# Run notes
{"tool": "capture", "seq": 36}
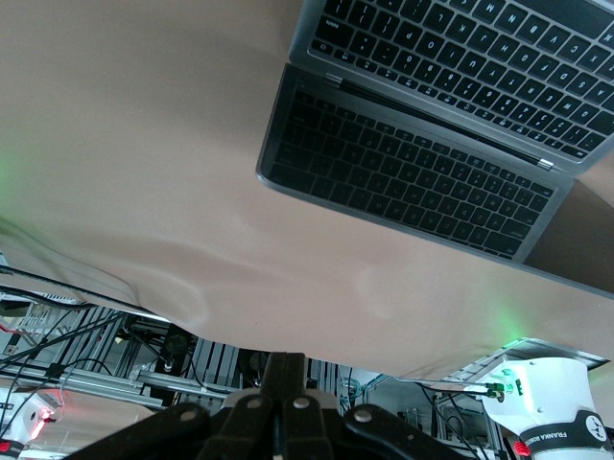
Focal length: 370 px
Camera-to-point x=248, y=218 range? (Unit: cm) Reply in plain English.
44.7 cm from the camera.
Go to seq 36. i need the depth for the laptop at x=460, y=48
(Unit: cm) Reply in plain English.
The camera is 28.1 cm from the laptop at x=460, y=48.
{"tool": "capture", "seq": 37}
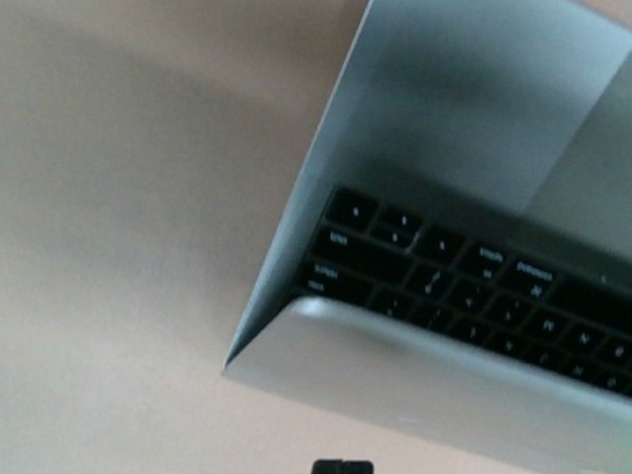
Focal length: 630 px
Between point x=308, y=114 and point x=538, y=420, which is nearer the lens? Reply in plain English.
Point x=308, y=114 is the nearer one.
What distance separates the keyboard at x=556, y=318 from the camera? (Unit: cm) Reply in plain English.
Approximately 26.5 cm.
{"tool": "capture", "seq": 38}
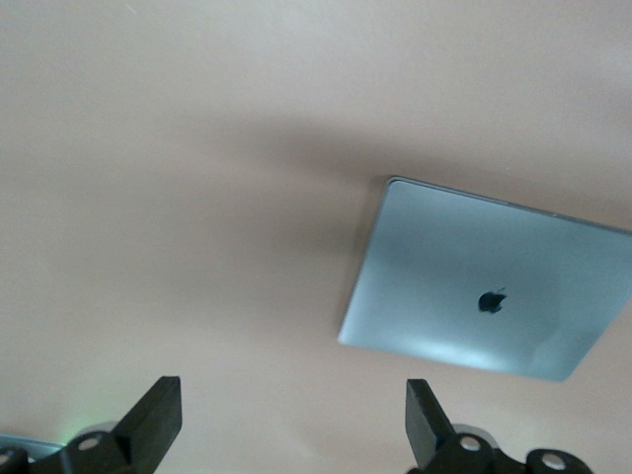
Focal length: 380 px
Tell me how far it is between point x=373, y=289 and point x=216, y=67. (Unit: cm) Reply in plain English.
Best guess: 27.1 cm.
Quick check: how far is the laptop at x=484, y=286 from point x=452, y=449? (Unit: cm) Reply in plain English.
35.7 cm
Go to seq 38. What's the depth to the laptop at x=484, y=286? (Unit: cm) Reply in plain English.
Somewhere near 42.6 cm.
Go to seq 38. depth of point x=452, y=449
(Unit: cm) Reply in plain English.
Point x=452, y=449 sits about 10.2 cm away.
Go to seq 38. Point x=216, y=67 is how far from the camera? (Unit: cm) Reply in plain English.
33.4 cm.
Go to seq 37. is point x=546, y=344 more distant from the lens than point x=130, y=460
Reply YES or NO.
NO
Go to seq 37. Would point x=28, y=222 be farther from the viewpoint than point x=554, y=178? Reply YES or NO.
YES
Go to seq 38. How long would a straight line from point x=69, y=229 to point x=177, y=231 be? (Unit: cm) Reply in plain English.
Roughly 11.3 cm in a straight line.
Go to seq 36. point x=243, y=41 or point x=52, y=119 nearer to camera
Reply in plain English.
Should be point x=243, y=41.
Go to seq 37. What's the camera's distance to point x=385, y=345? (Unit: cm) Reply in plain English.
The depth is 27.2 cm.
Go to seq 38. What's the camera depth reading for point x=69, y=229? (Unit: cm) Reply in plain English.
Somewhere near 39.9 cm.
